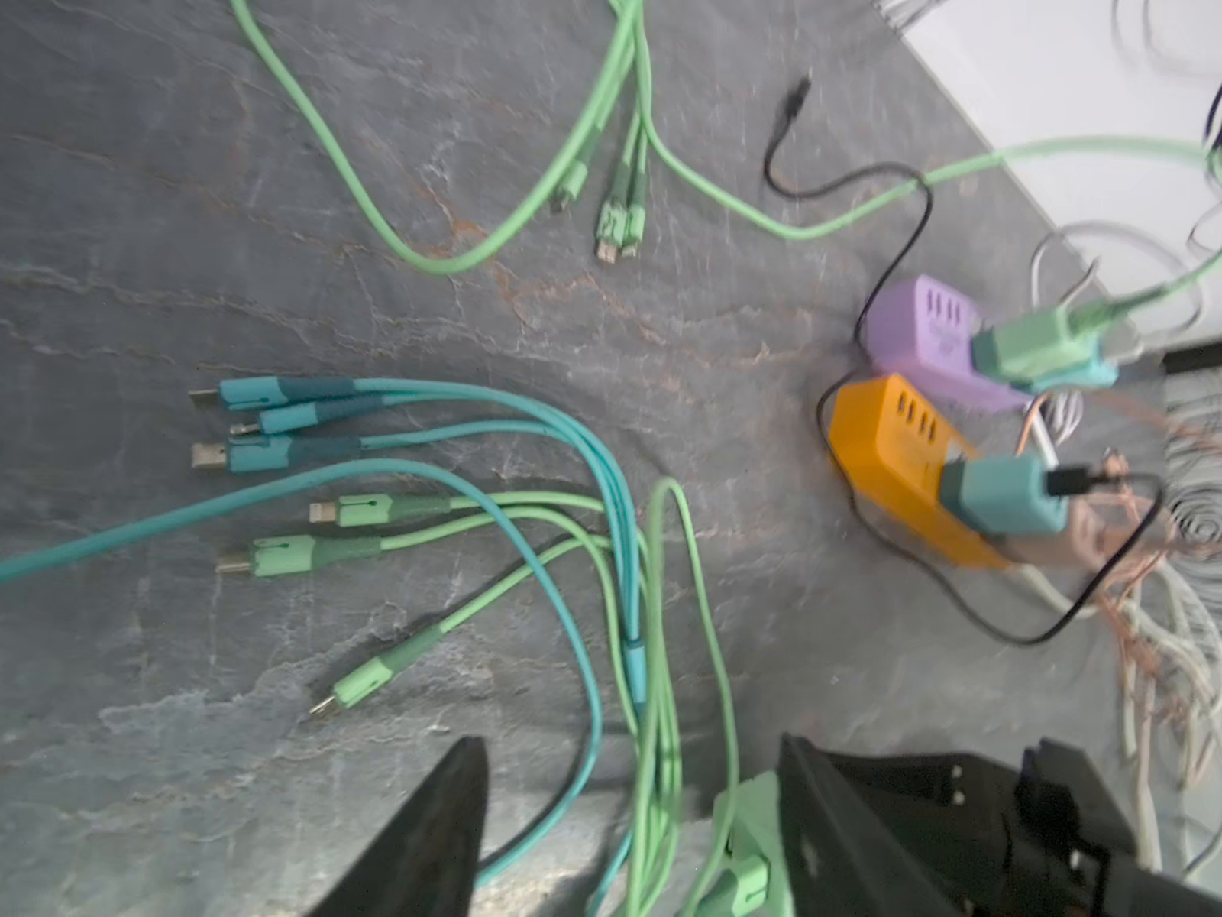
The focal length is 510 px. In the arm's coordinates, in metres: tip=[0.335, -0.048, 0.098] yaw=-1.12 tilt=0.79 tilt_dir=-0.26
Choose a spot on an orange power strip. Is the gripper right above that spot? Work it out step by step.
Orange power strip: pixel (897, 468)
Spot straight below the gripper: (472, 653)
Error right in the picture: about 0.205 m
Error up in the picture: about 0.066 m
Picture right, in the arm's axes = (cos(yaw), sin(yaw)) = (cos(-1.12), sin(-1.12)) = (0.436, -0.900)
Picture up, in the arm's axes = (-sin(yaw), cos(yaw)) = (0.900, 0.436)
Move = error right * picture right + error up * picture up = 0.205 * (0.436, -0.900) + 0.066 * (0.900, 0.436) = (0.149, -0.156) m
Target = tip + move = (0.335, -0.048) + (0.149, -0.156) = (0.484, -0.204) m
Distance to move = sqrt(0.149^2 + (-0.156)^2) = 0.216 m
Lined up (within 0.02 m)? 0.216 >= 0.02, so no
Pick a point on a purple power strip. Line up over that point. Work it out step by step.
Purple power strip: pixel (930, 325)
Spot straight below the gripper: (472, 653)
Error right in the picture: about 0.248 m
Error up in the picture: about 0.145 m
Picture right, in the arm's axes = (cos(yaw), sin(yaw)) = (cos(-1.12), sin(-1.12)) = (0.436, -0.900)
Picture up, in the arm's axes = (-sin(yaw), cos(yaw)) = (0.900, 0.436)
Move = error right * picture right + error up * picture up = 0.248 * (0.436, -0.900) + 0.145 * (0.900, 0.436) = (0.239, -0.160) m
Target = tip + move = (0.335, -0.048) + (0.239, -0.160) = (0.574, -0.208) m
Distance to move = sqrt(0.239^2 + (-0.160)^2) = 0.288 m
Lined up to begin with (within 0.02 m)? 0.288 >= 0.02, so no
